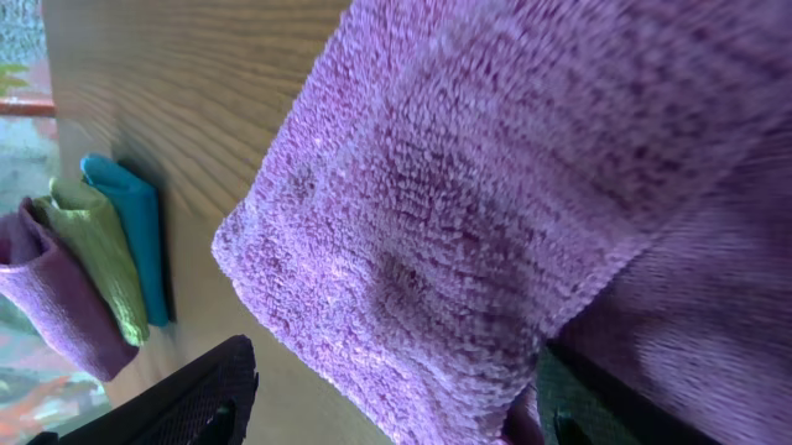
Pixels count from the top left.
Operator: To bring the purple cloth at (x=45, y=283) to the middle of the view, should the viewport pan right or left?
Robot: left
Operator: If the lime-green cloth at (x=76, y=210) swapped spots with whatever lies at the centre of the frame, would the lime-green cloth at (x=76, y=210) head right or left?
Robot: right
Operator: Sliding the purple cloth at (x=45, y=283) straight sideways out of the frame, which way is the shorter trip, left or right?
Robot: left
